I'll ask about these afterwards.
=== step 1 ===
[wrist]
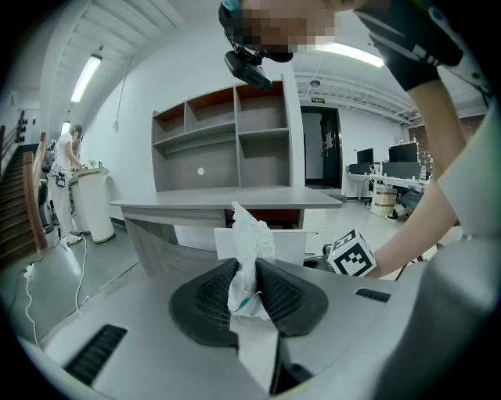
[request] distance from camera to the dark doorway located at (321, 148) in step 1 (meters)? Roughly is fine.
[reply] 3.7 m
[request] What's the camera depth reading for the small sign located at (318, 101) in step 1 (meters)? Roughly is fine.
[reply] 2.2 m
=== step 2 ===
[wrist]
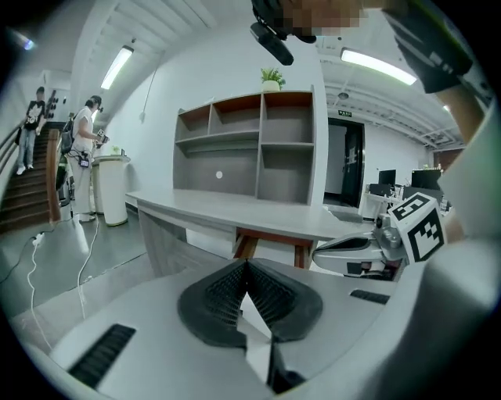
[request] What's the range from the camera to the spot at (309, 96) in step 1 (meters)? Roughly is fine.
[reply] 2.4 m
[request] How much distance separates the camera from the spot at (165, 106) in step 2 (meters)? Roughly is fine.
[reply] 0.9 m
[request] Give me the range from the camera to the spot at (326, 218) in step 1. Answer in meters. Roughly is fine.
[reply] 1.9 m
